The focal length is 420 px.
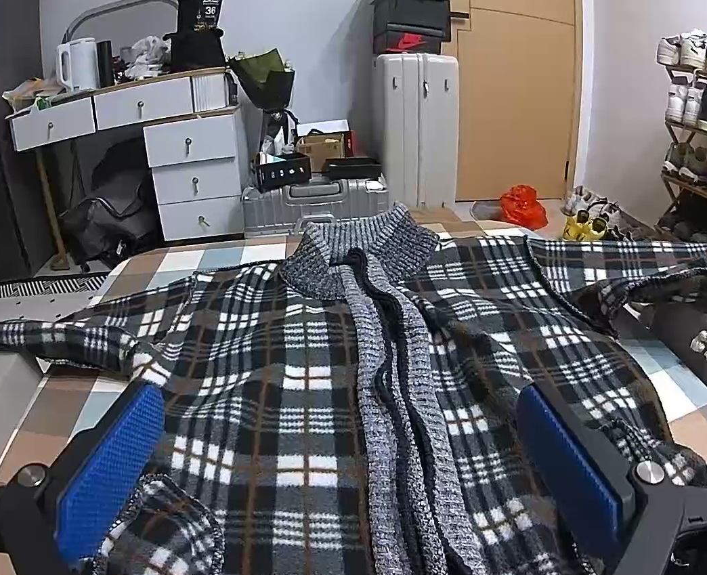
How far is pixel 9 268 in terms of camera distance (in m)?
1.392

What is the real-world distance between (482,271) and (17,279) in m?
1.893

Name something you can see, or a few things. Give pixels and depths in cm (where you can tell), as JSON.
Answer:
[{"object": "checked bedspread", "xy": [705, 415]}, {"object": "plaid knit cardigan", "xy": [299, 415], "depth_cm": 31.3}]

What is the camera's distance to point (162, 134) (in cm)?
130.0

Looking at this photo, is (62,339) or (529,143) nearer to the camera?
(62,339)

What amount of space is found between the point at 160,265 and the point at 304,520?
459mm

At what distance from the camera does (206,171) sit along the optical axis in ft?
4.614

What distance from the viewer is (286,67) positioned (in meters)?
1.433

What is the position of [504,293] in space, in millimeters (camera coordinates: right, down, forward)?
(180, 9, 471)

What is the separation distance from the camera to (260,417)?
30.6 cm

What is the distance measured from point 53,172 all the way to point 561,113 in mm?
2597

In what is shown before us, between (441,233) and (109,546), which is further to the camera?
(441,233)

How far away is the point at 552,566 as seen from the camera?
0.183m

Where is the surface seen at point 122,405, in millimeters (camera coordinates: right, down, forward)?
(-59, 31, 91)

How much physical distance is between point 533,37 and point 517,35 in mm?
94

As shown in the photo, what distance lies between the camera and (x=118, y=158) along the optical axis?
5.164 ft

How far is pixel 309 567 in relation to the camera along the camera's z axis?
19.8cm

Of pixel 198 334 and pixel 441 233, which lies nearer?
pixel 198 334
